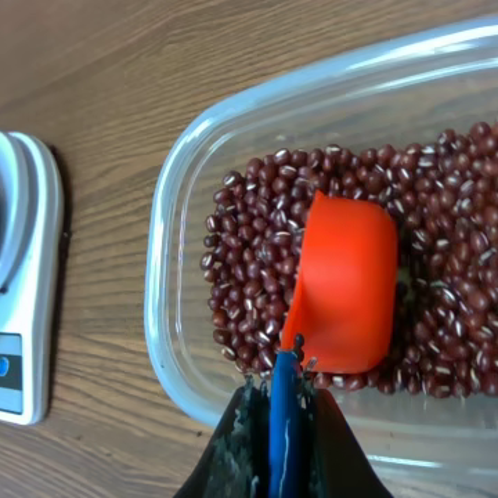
width (the scoop seen at x=343, y=298)	0.032 m
true length of the scoop seen at x=343, y=298	0.058 m
the scoop seen at x=343, y=298 / the bowl seen at x=435, y=80 distance	0.070 m
